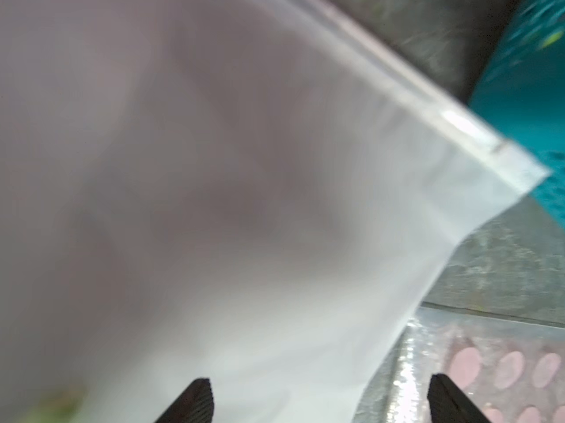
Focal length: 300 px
Query: How far is the fingertip position from the frosted bag @ (x=220, y=189)? Round it.
Result: 8 cm.
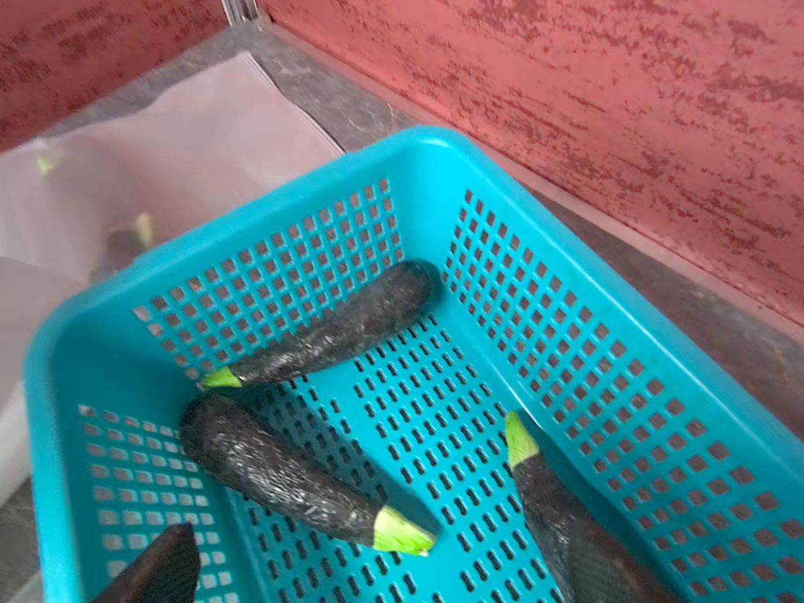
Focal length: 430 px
Query: How far is the fingertip position from the teal basket @ (x=707, y=395)? Round it.
Result: 15 cm.
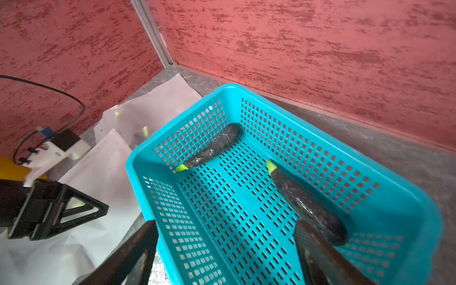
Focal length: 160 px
Query: How far is the fingertip position from the teal basket @ (x=407, y=197)? Round it.
Result: 22 cm.
